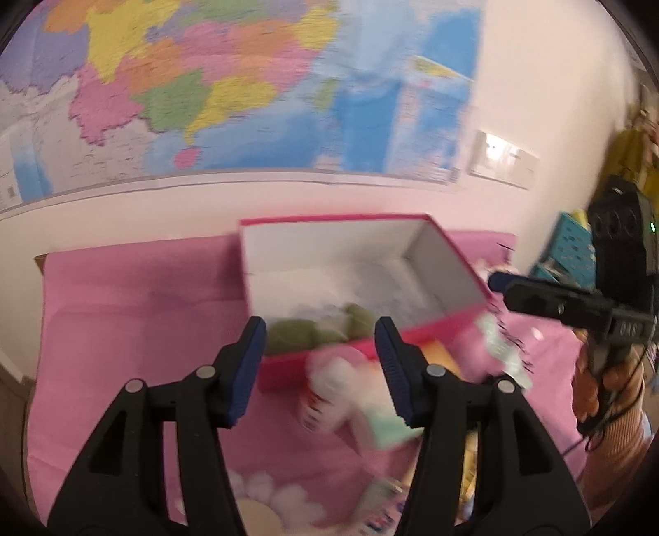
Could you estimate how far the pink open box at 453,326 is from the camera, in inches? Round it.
10 inches
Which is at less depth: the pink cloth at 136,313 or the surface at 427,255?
the pink cloth at 136,313
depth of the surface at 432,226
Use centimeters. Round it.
36 centimeters
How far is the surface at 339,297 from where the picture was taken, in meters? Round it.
0.35 meters
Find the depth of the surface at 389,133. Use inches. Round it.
12 inches
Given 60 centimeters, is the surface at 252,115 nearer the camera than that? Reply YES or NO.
YES
